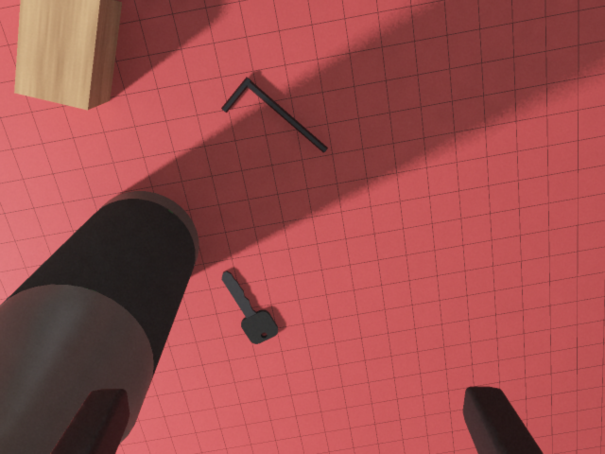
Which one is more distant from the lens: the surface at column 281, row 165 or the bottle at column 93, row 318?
The surface at column 281, row 165.
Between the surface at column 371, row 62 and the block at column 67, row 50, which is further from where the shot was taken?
The surface at column 371, row 62.
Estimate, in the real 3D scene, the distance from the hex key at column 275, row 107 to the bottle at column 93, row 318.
0.154 metres.
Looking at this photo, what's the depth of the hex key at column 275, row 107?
0.288 metres.
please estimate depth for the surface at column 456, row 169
0.307 metres.
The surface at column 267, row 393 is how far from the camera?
0.355 metres.
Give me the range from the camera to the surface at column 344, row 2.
0.274 metres.
